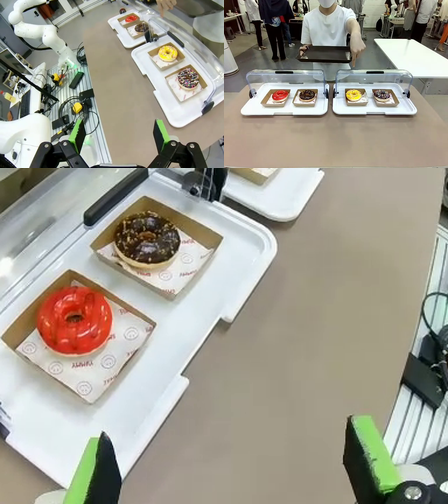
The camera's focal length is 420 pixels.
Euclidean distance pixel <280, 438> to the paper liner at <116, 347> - 228 mm
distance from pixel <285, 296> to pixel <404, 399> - 328 mm
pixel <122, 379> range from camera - 488 mm
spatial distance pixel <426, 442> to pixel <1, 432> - 681 mm
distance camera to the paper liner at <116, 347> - 504 mm
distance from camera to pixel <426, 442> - 699 mm
